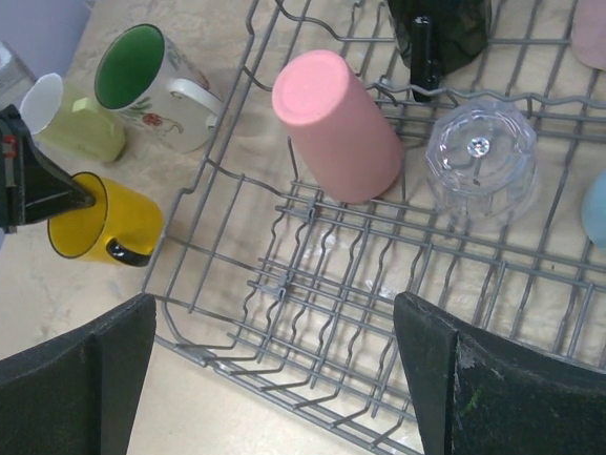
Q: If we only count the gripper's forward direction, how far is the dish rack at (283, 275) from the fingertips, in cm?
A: About 16.6 cm.
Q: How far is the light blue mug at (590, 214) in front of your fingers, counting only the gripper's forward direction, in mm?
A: I'd say 127 mm.
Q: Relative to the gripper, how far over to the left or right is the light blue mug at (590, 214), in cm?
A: Close to 22.8 cm right.
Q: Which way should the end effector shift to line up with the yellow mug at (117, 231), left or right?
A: Going by the photo, left.
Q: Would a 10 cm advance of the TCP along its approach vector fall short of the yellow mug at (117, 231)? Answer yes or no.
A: yes
